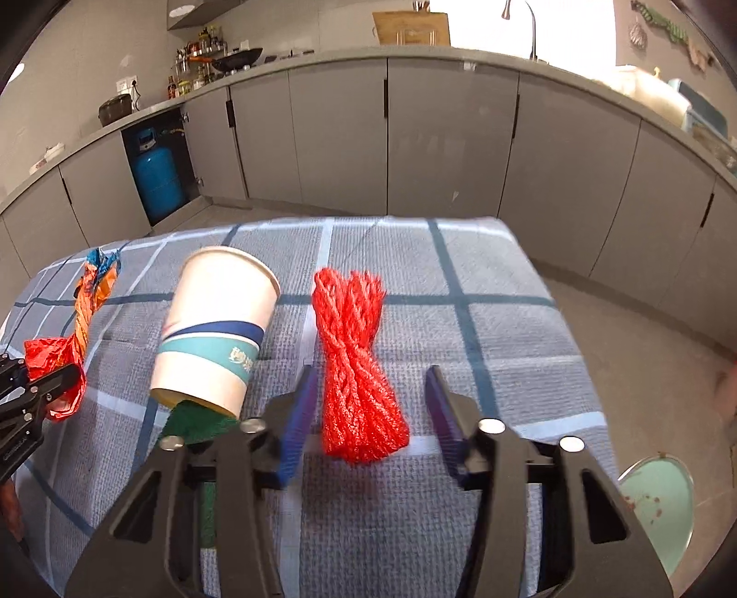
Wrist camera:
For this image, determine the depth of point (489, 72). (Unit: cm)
Around 59 centimeters.

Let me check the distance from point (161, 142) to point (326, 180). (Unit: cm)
approx 121 centimeters

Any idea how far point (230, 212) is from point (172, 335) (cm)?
Roughly 165 centimeters in a straight line.

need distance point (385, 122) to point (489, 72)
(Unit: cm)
~41 centimeters

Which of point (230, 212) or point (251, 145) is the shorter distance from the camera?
Point (251, 145) is closer to the camera.

